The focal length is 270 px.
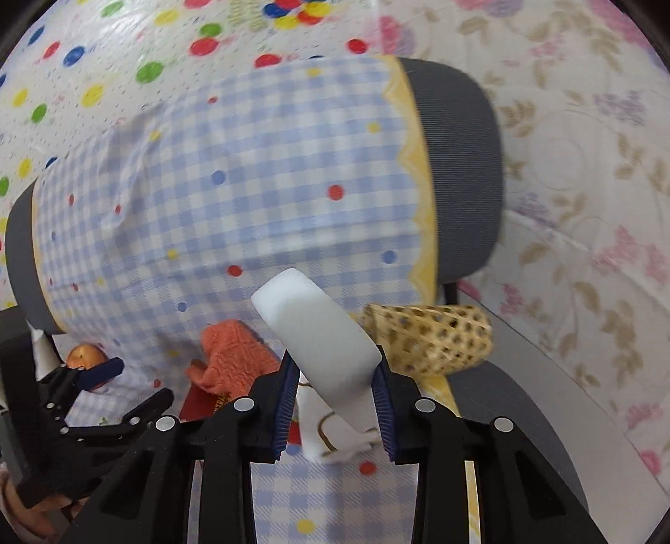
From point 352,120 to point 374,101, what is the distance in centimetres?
3.4

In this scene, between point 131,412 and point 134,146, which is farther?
point 134,146

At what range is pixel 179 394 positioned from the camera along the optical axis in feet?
0.926

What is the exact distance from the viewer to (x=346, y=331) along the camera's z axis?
0.105 metres

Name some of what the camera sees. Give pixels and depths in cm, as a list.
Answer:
- white foam block (319, 339): 10.3 cm

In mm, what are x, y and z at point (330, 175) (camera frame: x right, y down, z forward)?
(-4, -92, 245)

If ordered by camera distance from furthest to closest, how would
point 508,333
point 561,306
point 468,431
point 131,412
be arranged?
point 508,333 → point 561,306 → point 131,412 → point 468,431

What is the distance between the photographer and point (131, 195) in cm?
21.9

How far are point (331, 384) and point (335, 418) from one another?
163 millimetres

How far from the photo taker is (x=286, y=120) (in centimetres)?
23.2

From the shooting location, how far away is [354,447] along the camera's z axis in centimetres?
20.1

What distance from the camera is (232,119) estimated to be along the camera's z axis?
0.227 meters

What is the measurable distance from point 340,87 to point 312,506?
0.391 metres

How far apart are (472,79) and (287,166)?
0.812ft

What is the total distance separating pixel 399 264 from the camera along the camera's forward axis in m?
0.274

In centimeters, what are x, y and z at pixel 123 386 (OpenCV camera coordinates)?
(-32.9, 17.1, 28.7)

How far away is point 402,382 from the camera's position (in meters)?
0.087

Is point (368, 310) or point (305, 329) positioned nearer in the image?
point (305, 329)
